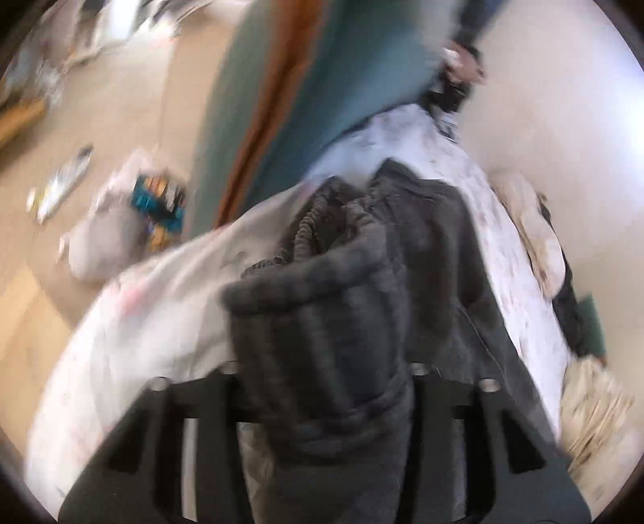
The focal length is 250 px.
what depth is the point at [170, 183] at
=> 43.6 centimeters.
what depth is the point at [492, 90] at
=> 74.9 centimeters.
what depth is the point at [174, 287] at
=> 11.1 centimeters.
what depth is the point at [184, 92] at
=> 35.6 centimeters.
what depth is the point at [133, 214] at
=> 41.3 centimeters.
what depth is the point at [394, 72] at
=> 13.4 centimeters.
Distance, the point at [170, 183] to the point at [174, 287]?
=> 44.5 centimeters.
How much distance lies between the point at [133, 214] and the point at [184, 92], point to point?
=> 27.7 centimeters.
